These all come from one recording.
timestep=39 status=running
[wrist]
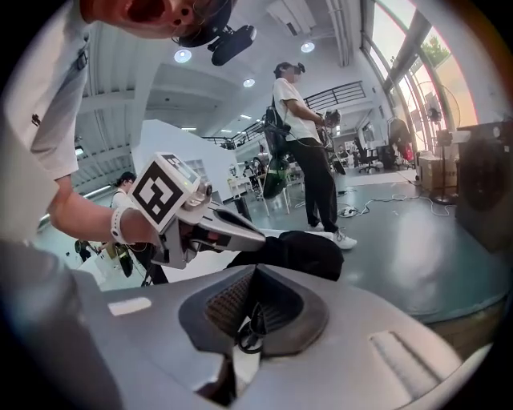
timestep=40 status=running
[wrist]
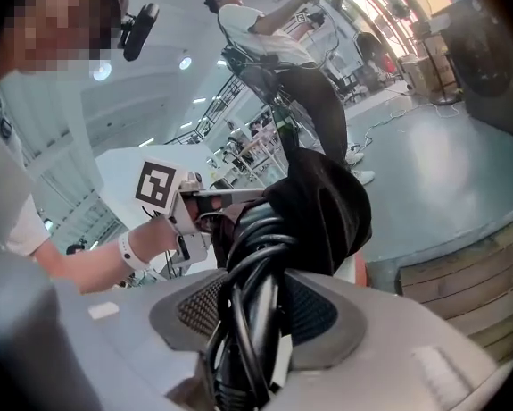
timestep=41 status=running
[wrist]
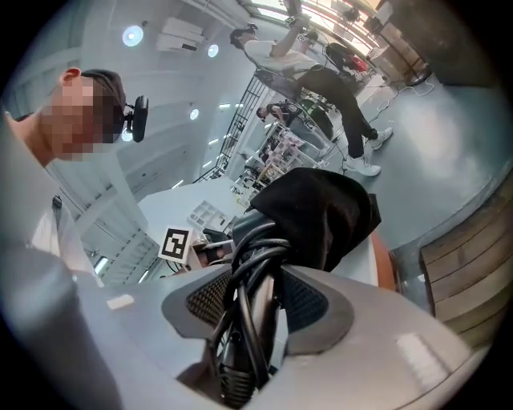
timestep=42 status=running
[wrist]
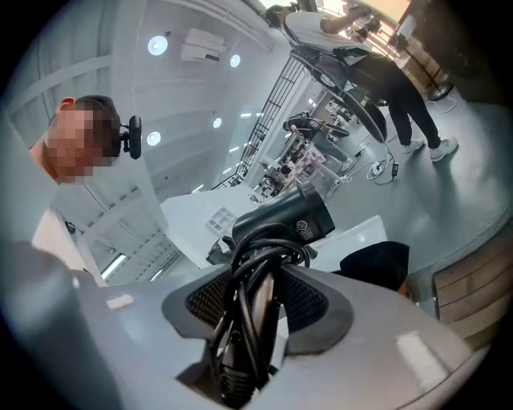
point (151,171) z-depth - 15.0ft
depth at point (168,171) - 18.0ft
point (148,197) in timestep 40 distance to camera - 0.5ft
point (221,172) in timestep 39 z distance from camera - 16.3ft
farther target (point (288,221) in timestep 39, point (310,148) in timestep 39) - Point (288,221) in timestep 39
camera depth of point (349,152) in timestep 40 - 3.9ft
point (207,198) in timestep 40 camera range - 0.6ft
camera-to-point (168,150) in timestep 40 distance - 13.2ft
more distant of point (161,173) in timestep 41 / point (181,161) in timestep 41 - Point (181,161) in timestep 41
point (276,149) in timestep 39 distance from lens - 3.1ft
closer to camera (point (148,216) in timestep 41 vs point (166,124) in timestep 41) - Point (148,216) in timestep 41
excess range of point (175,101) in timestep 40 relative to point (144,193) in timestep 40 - 17.0ft
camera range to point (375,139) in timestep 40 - 3.4ft
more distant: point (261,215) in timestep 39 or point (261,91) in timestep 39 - Point (261,91) in timestep 39
